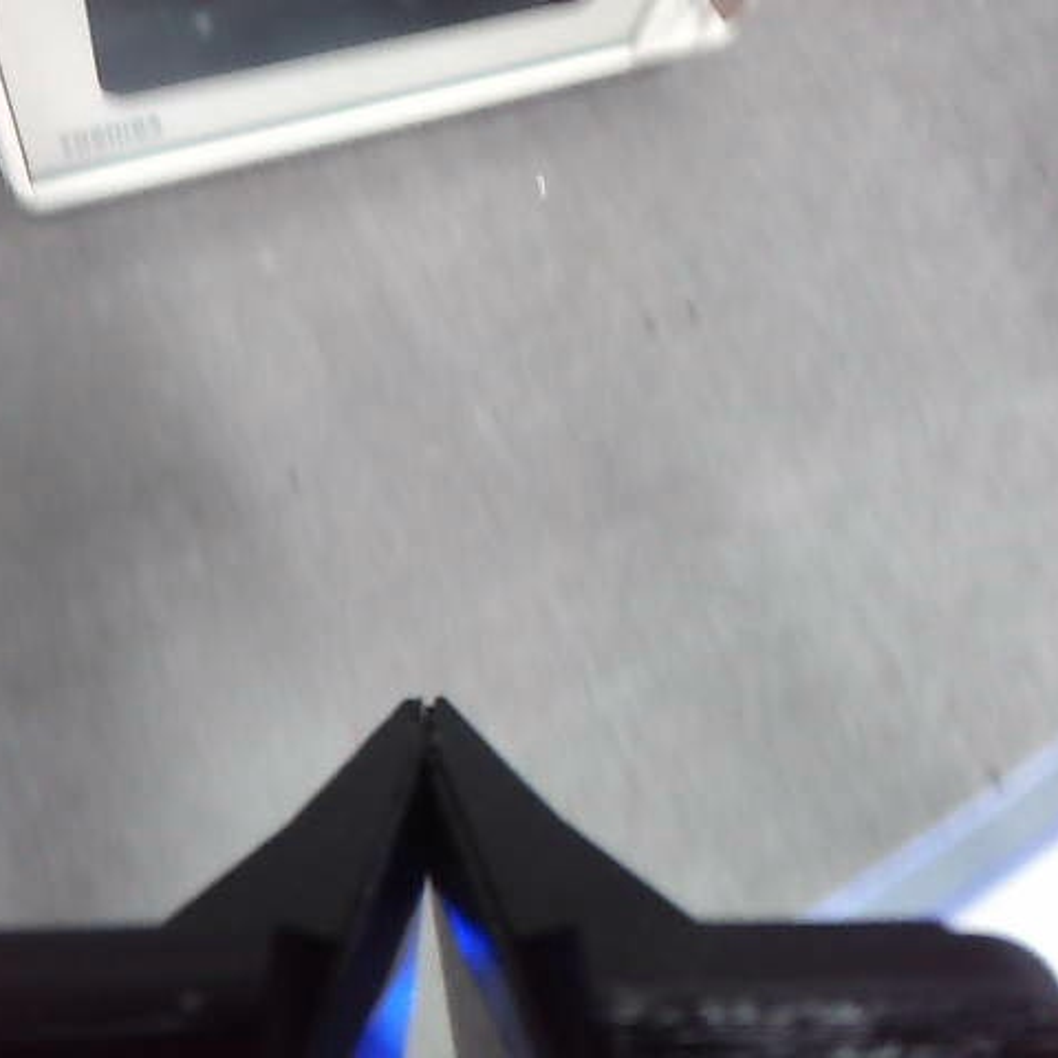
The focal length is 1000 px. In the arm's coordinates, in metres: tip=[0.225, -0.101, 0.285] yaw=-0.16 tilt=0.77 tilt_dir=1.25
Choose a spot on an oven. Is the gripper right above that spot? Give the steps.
Oven: pixel (322, 76)
Spot straight below the gripper: (319, 895)
Offset right in the image ≈ -0.013 m
Offset up in the image ≈ 0.321 m
Image right, in the arm's axes = (cos(yaw), sin(yaw)) = (cos(-0.16), sin(-0.16)) = (0.987, -0.159)
Image up, in the arm's axes = (-sin(yaw), cos(yaw)) = (0.159, 0.987)
Move = offset right × image right + offset up × image up = -0.013 × (0.987, -0.159) + 0.321 × (0.159, 0.987) = (0.038, 0.319) m
Target = tip + move = (0.225, -0.101) + (0.038, 0.319) = (0.263, 0.218) m
Length of the move = √(0.038² + 0.319²) = 0.321 m
Lined up (within 0.02 m)? 0.321 ≥ 0.02, so no
